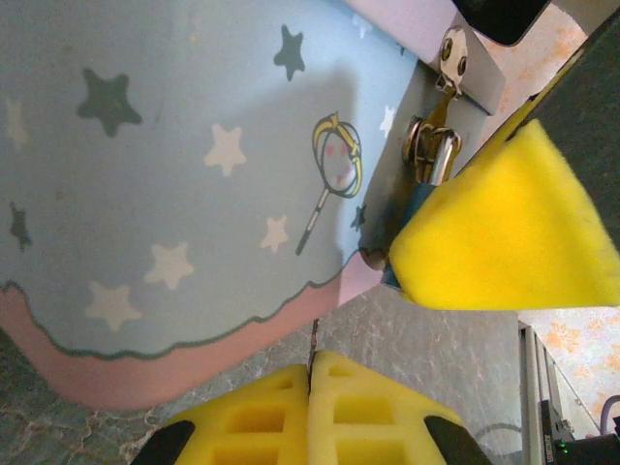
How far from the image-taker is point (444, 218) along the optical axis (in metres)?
0.07

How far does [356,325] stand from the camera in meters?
0.26

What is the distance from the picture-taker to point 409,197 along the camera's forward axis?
0.10 metres

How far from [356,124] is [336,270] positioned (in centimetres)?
3.2

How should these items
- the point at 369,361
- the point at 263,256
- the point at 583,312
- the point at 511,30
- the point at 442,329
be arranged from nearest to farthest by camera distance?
the point at 263,256 → the point at 511,30 → the point at 369,361 → the point at 442,329 → the point at 583,312

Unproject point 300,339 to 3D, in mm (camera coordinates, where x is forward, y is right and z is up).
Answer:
(214, -3, -60)

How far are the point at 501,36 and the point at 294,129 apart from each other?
0.352 feet

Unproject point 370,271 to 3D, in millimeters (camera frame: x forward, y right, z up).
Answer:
(98, 17, -10)

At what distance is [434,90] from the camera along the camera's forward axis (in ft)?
0.30

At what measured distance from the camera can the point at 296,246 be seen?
71 millimetres

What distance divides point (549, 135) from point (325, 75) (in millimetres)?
42

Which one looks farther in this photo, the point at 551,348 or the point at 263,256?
the point at 551,348

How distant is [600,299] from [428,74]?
0.06 m

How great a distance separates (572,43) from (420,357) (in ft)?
1.93

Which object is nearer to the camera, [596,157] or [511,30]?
[596,157]

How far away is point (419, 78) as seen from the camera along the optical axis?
0.280 ft

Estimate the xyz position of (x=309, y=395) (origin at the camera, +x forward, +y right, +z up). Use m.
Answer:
(0.075, 0.001, -0.032)

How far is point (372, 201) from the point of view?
0.09 m

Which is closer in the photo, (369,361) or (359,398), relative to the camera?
(359,398)

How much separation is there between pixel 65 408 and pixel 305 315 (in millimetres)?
90

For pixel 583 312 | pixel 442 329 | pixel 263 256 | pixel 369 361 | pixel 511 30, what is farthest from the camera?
pixel 583 312

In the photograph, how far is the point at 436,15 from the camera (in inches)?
3.01

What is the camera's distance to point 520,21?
121 mm
